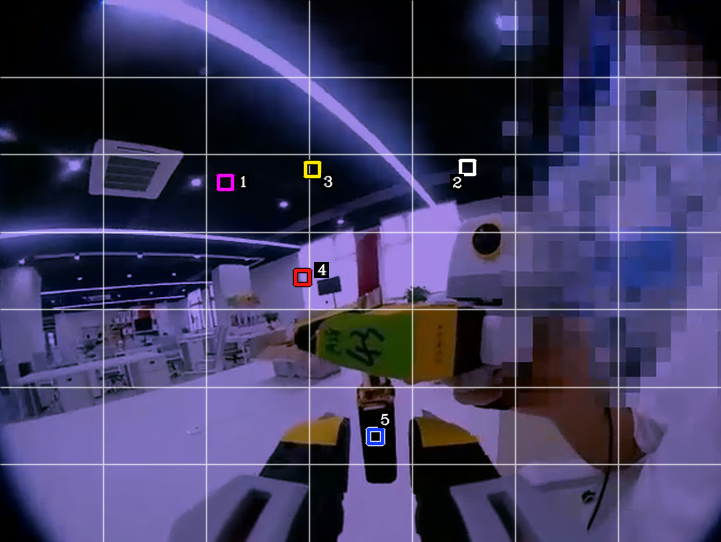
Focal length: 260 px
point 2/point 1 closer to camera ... point 1
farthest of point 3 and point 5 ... point 3
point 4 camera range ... 20.5 ft
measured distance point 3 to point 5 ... 12.5 ft
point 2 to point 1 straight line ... 12.3 ft
